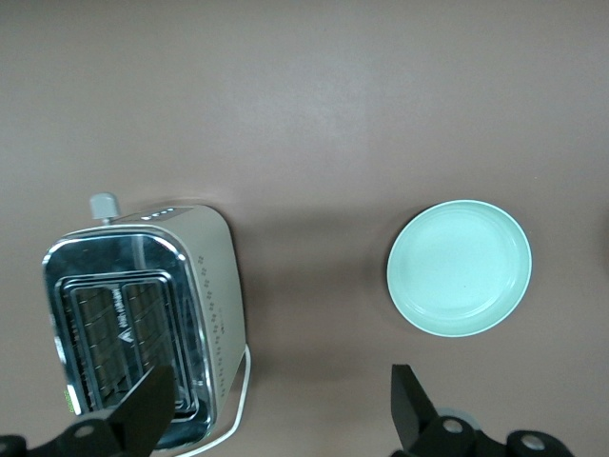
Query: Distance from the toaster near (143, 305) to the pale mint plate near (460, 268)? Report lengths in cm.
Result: 41.4 cm
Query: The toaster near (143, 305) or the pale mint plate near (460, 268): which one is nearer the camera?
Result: The toaster
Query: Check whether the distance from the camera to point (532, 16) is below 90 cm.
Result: Yes
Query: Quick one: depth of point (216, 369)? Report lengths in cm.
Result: 39.6 cm
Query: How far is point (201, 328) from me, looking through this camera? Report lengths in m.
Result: 0.367 m
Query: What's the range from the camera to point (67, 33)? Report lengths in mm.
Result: 477 mm
